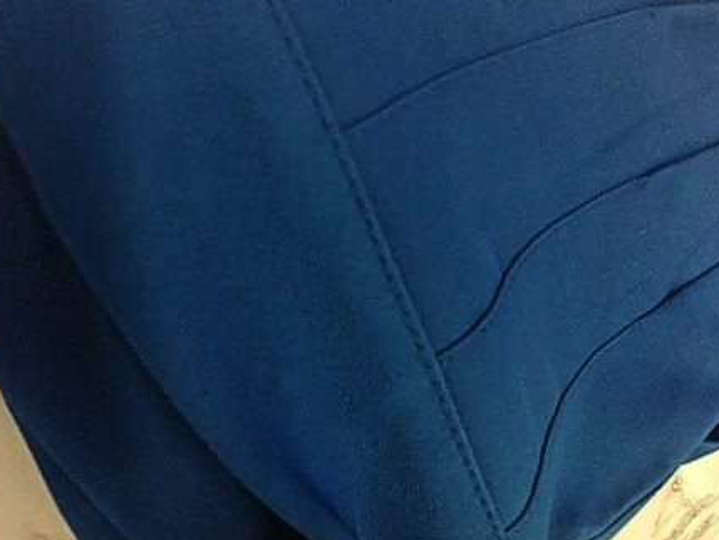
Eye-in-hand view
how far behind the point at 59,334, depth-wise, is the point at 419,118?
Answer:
1.2 in
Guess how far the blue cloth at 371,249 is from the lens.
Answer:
4.9 in
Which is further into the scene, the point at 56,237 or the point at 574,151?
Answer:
The point at 574,151
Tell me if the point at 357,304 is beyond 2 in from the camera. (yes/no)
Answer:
Yes
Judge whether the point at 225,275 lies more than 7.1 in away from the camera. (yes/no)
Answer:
No
